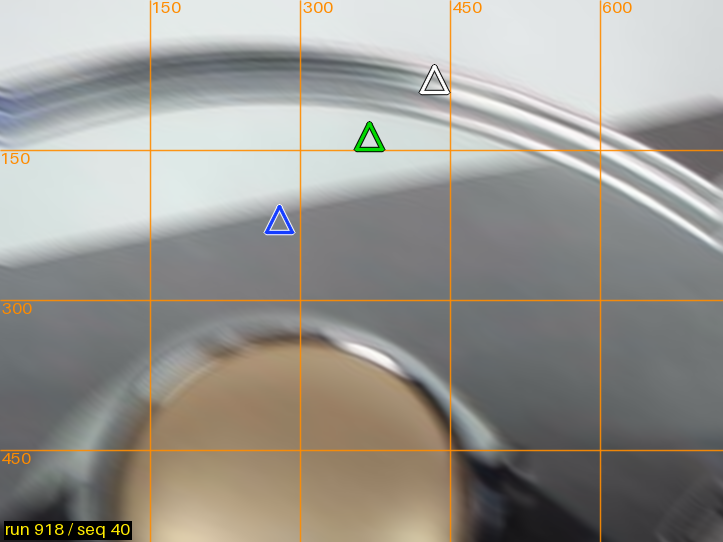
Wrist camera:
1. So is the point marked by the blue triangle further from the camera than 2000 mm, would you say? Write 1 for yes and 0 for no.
0
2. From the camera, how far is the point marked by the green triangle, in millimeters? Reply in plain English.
The camera is separated from the point marked by the green triangle by 779 mm.
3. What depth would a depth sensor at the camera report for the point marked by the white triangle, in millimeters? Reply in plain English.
Measured from the camera, the point marked by the white triangle is 209 mm away.
